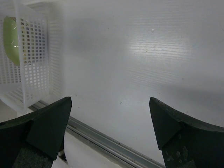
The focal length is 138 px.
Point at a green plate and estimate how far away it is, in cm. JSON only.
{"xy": [10, 39], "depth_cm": 45.1}
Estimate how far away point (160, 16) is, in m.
0.252
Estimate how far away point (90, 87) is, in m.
0.383
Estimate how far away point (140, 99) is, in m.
0.302
